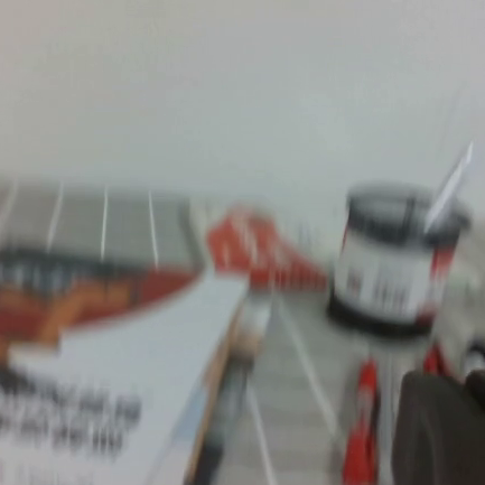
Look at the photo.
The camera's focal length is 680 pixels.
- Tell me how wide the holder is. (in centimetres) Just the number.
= 7.9
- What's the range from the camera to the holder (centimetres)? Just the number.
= 48.8
